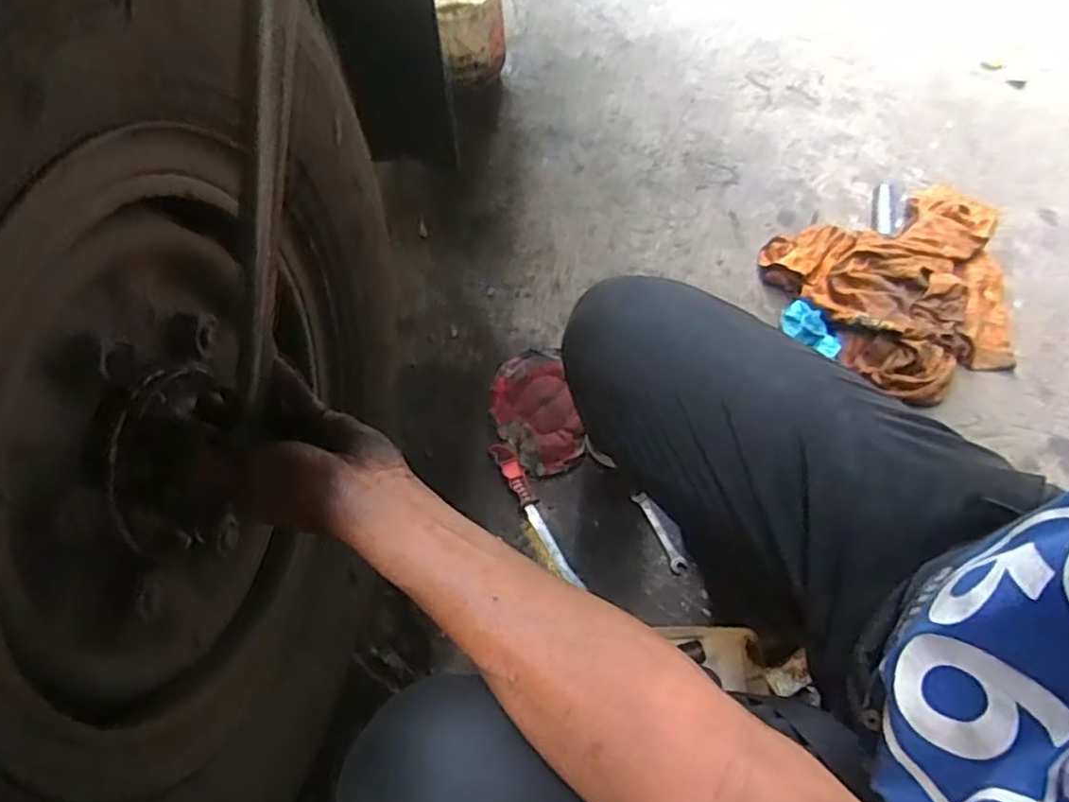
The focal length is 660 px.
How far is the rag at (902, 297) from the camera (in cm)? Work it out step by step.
Edges: (764, 284), (995, 209)
Actual size ~ 34.7 cm
Size in pixels = sqrt((995 - 764)**2 + (284 - 209)**2) = 243 px
Distance = focal length * actual size / size in pixels = 660 * 34.7 / 243 = 94.2 cm
